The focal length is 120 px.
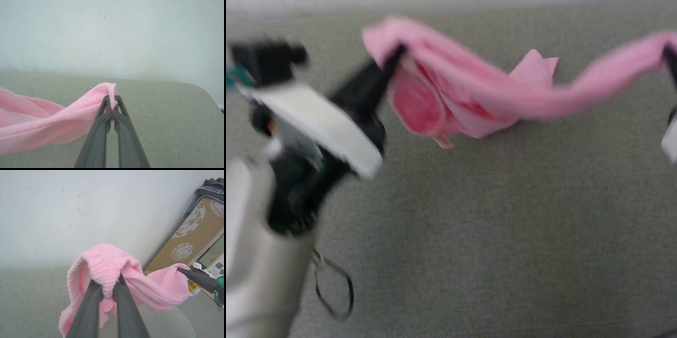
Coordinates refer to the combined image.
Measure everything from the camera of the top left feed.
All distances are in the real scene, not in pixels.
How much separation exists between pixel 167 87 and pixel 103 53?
12.02 inches

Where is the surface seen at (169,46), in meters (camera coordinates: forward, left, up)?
(0.465, -0.233, 0.152)

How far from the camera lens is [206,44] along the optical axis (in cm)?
43.9

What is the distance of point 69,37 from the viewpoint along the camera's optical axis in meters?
0.48

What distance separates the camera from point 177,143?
0.918ft

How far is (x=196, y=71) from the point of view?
536 millimetres

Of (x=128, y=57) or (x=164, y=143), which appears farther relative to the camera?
(x=128, y=57)

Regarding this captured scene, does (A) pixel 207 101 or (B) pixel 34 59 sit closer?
(A) pixel 207 101

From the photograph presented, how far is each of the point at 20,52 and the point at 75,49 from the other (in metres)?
0.30

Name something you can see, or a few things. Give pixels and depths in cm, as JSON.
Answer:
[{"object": "pale wall", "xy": [113, 35], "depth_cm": 45.4}]

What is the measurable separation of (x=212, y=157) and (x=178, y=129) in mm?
93

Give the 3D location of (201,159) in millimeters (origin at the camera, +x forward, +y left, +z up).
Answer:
(259, -211, -177)

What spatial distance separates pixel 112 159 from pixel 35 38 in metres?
0.56

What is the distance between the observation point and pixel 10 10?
0.42m

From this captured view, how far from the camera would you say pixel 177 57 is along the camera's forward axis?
1.627ft

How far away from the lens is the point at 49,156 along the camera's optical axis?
256 mm

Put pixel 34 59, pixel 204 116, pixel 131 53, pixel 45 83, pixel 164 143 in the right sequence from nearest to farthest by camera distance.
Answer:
pixel 164 143
pixel 204 116
pixel 45 83
pixel 131 53
pixel 34 59

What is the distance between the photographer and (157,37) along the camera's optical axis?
0.44 m
